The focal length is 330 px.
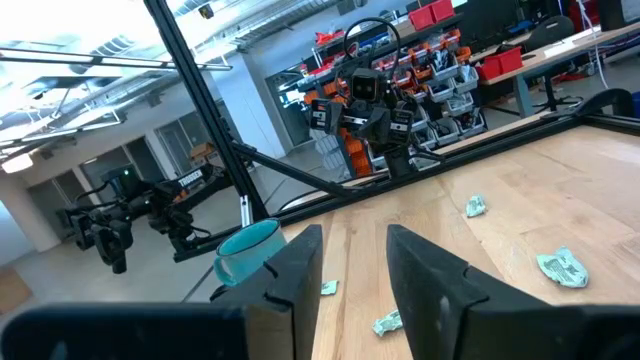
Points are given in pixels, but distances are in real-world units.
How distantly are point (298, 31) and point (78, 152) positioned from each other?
145.89 inches

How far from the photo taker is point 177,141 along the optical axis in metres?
4.837

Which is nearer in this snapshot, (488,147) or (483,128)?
(488,147)

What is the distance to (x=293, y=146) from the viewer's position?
515.7 centimetres

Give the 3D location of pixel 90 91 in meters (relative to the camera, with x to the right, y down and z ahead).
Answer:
(-3.222, -1.260, 4.474)

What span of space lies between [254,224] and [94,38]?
420.8 cm

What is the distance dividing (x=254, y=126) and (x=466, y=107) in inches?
139.65

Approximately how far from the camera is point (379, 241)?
1.753ft

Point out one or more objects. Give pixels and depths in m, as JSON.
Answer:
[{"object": "sachet", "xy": [389, 322], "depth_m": 0.352}]

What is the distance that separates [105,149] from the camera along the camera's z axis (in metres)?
4.778

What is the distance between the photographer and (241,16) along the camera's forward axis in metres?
4.122

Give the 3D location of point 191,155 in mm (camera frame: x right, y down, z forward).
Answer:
(-1965, -398, 4891)

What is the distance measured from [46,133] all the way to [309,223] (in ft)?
18.175

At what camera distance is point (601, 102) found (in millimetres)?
618

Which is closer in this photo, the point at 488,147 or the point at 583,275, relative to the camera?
the point at 583,275

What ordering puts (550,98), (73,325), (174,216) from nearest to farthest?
(73,325), (174,216), (550,98)

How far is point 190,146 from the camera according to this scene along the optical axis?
15.961 ft

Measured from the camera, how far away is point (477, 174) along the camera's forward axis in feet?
2.038
